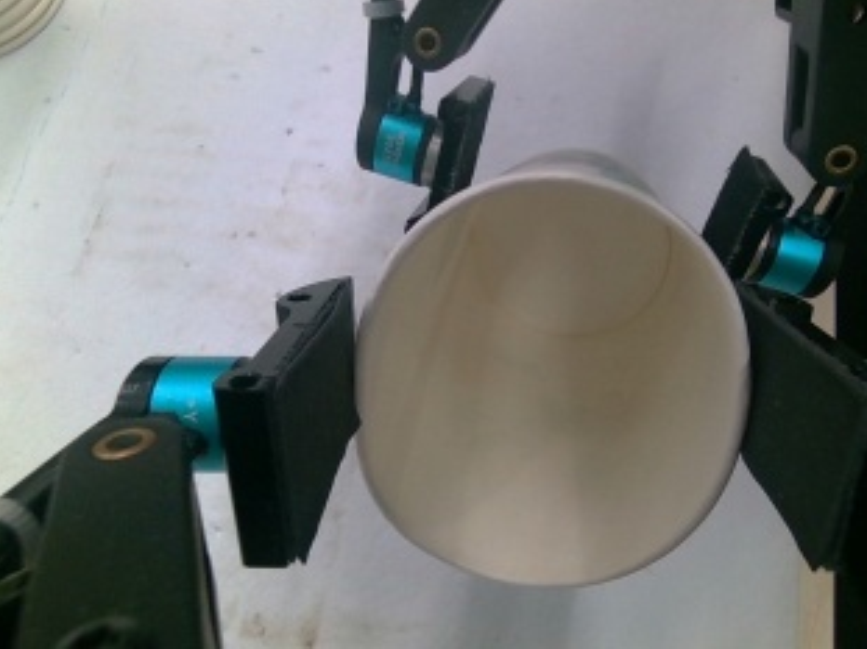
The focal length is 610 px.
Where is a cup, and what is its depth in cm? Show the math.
Position in the image: (597, 488)
Endpoints: (358, 367), (748, 367)
Size in the image = 748 - 358 = 390 px
Actual size ≈ 5.9 cm
Distance from the camera = focal length × actual size / size in the image = 610 × 5.9 / 390 = 9.2 cm
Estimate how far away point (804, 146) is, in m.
0.107
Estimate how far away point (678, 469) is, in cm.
9.4
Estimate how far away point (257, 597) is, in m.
0.185
